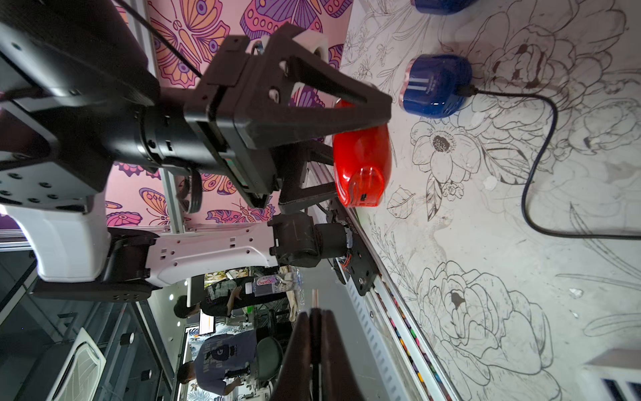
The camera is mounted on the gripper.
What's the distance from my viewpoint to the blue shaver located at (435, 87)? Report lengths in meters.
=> 0.217 meters
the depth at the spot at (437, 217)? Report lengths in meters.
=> 0.253 meters
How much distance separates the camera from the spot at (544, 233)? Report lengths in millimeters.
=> 162 millimeters
